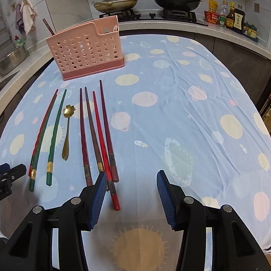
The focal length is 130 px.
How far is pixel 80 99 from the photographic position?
26.6 cm

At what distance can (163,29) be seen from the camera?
0.53 metres

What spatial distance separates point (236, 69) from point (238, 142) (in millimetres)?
759

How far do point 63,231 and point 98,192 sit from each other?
0.04 m

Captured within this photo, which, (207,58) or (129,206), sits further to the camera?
(207,58)

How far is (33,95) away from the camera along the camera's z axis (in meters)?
0.32

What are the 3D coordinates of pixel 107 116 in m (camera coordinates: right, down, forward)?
(-0.048, -0.033, 0.230)

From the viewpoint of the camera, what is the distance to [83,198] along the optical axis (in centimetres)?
8.0

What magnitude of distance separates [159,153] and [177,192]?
9.8 cm

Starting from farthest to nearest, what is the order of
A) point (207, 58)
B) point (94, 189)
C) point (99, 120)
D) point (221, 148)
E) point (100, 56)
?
point (207, 58) > point (100, 56) > point (99, 120) > point (221, 148) > point (94, 189)

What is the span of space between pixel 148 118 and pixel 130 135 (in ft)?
0.14

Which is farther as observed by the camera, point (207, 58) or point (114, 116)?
point (207, 58)

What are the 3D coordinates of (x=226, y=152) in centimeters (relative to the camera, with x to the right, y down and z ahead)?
(14.0, 2.4, 17.2)

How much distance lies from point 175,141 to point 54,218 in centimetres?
17.4

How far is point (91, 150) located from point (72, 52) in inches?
10.16

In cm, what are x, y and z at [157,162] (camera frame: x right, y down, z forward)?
(2.9, 3.6, 17.6)

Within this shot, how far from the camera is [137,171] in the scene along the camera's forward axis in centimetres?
17.1

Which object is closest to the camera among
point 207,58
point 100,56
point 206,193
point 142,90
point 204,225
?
point 204,225

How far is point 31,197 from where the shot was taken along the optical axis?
0.15 meters

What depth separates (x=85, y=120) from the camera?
23.1cm

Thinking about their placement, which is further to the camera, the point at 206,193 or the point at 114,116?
the point at 114,116

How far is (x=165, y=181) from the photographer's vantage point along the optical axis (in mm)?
99

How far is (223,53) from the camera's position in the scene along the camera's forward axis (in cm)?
54.6
